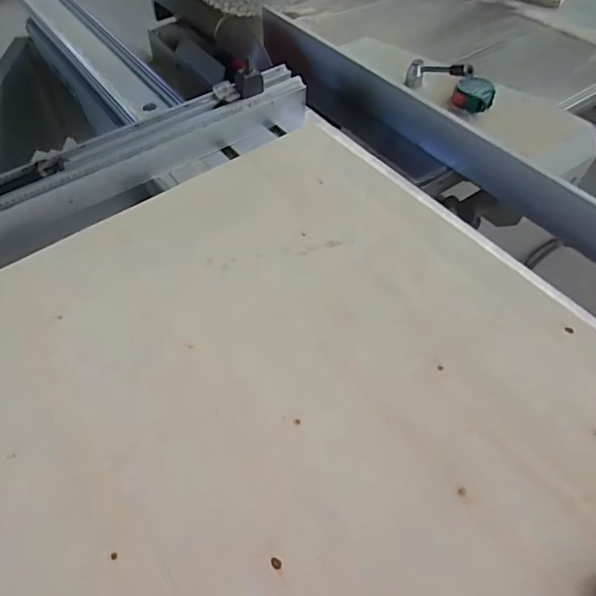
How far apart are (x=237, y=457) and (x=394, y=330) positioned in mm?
251

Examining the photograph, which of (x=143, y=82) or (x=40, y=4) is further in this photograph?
(x=40, y=4)

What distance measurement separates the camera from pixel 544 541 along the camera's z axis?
47.5cm

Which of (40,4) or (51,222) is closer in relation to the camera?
(51,222)

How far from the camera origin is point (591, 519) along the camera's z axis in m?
0.488

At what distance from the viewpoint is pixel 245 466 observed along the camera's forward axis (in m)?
0.509

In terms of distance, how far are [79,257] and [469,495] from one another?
0.588m

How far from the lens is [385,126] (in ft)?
2.854

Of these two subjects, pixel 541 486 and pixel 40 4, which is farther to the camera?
pixel 40 4

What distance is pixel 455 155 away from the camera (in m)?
0.807

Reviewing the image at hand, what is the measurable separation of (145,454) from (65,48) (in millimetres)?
1191

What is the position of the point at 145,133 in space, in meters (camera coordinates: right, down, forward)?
(-0.258, -0.275, 0.772)

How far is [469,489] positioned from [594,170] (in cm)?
235.5

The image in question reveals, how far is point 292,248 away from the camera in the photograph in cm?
68.3

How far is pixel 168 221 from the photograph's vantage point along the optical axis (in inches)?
27.64

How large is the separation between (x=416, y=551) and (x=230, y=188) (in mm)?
558

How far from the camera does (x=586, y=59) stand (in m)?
0.984

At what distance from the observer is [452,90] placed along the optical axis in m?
0.827

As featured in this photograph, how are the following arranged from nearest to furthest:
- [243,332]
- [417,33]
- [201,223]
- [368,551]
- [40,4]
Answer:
[368,551] < [243,332] < [201,223] < [417,33] < [40,4]

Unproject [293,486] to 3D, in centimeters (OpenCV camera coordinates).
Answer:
(-0.6, 20.4, 50.0)

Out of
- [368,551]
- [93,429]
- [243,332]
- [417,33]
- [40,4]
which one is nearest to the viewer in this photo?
[368,551]

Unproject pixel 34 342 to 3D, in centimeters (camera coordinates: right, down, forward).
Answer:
(-35.2, 6.0, 59.4)

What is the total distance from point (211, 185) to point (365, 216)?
24.9 cm
